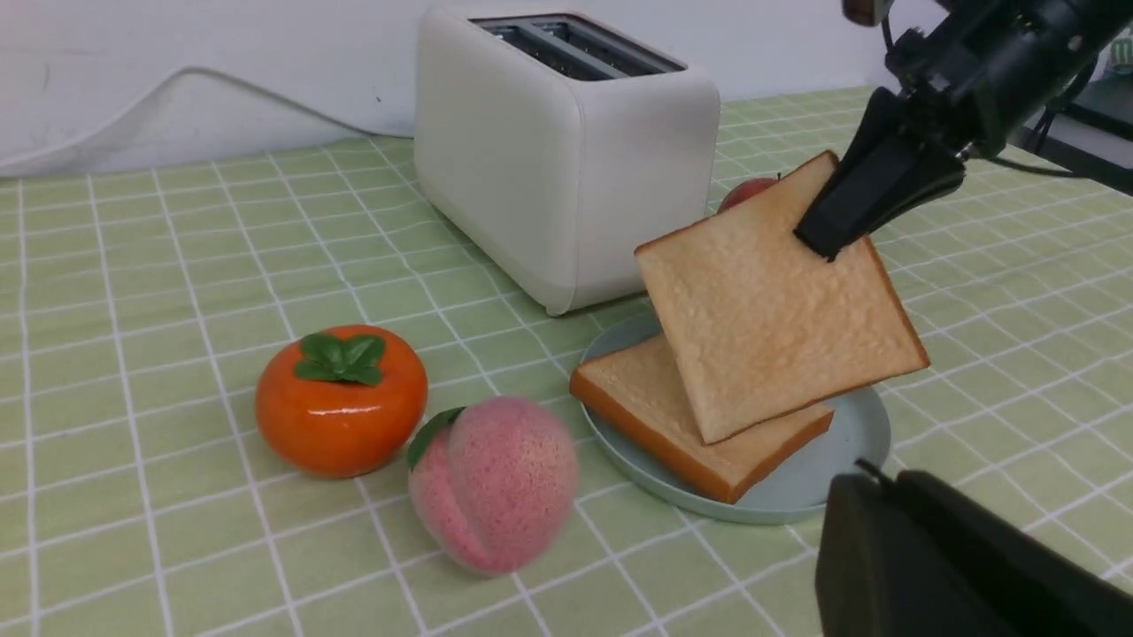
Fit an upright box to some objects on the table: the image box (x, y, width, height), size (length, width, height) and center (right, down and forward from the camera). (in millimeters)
1. pink peach: [409, 396, 169, 180]; [73, 54, 73]; [-32, 85, 364] mm

